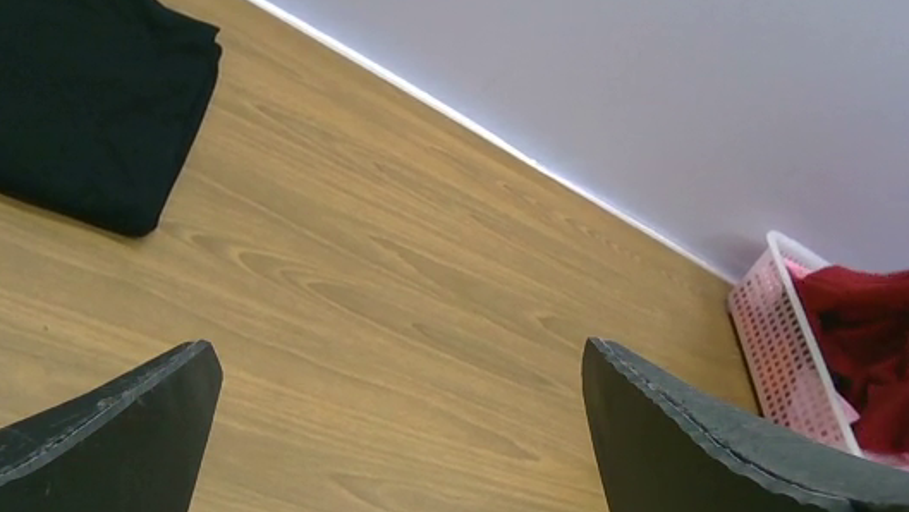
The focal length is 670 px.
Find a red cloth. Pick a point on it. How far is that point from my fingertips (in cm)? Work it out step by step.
Where the fingertips would meet: pixel (399, 352), depth ≈ 14.9 cm
Red cloth: pixel (892, 334), depth ≈ 72.3 cm
Ahead = object depth - fingertip depth = 72.3 - 14.9 = 57.4 cm
Right of the fingertips ≈ 51.3 cm
Down from the fingertips ≈ 4.3 cm
Total distance = √(ahead² + right² + down²) = √(57.4² + 51.3² + 4.3²) = 77.1 cm
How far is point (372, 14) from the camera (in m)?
0.704
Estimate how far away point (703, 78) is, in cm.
73.7
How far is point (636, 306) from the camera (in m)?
0.775
